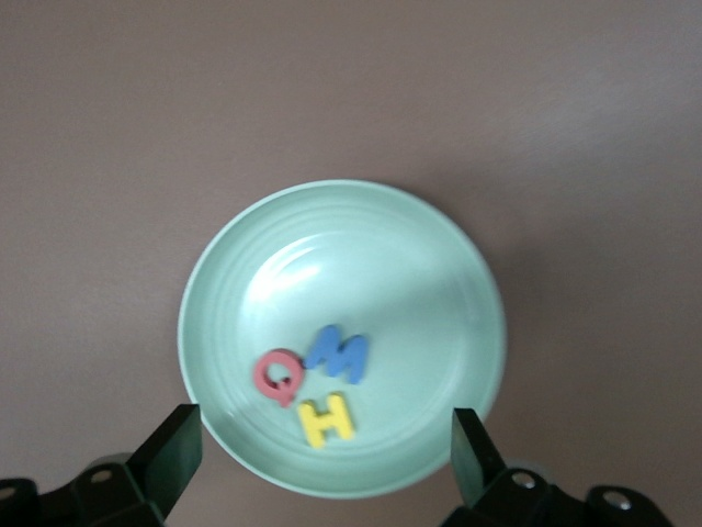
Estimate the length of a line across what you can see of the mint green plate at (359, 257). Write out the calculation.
Real span ≈ 19.9 cm
Edge pixels: (237, 459), (444, 215)
Apparent span = √((444 − 237)² + (459 − 215)²) = 320 px
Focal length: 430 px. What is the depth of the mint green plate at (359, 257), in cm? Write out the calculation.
Distance from the camera = focal length × real span ÷ apparent span = 430 × 19.9 ÷ 320 = 26.7 cm
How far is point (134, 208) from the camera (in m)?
0.280
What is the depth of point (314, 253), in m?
0.275
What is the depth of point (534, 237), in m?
0.279
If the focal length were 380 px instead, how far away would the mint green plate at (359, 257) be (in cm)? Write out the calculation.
Distance from the camera = focal length × real span ÷ apparent span = 380 × 19.9 ÷ 320 = 23.6 cm
